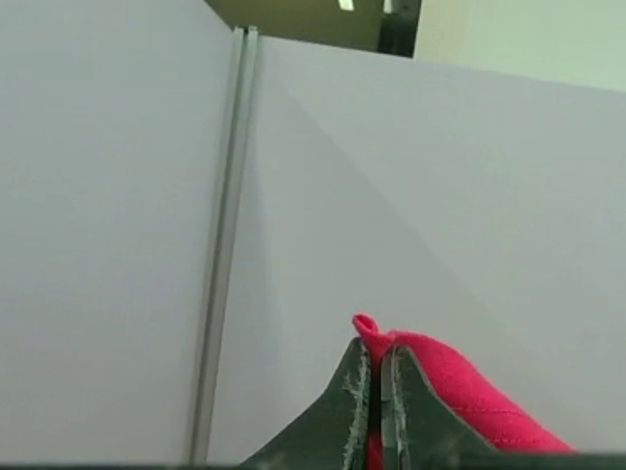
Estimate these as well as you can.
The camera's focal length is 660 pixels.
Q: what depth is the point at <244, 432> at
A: Roughly 966 mm.
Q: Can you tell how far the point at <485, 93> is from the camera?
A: Roughly 889 mm.
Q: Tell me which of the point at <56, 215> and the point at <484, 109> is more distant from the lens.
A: The point at <484, 109>.
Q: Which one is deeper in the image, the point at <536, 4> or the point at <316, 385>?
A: The point at <536, 4>.
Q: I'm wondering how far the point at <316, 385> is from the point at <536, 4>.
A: Roughly 1083 mm.
